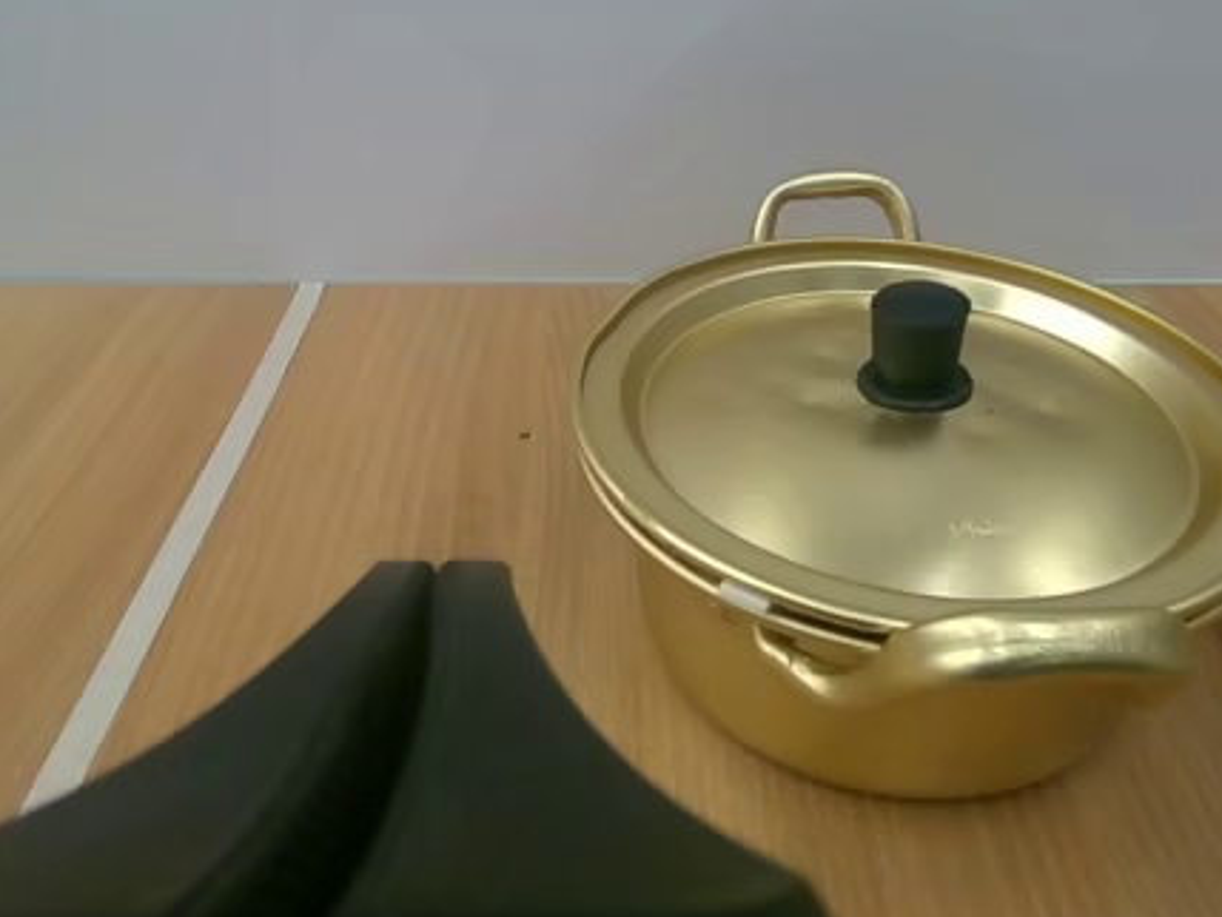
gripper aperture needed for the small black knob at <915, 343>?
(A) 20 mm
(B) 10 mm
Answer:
(A)
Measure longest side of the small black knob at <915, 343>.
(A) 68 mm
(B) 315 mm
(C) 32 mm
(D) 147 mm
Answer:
(C)
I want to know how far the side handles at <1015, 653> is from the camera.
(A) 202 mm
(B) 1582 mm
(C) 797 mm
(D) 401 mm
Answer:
(A)
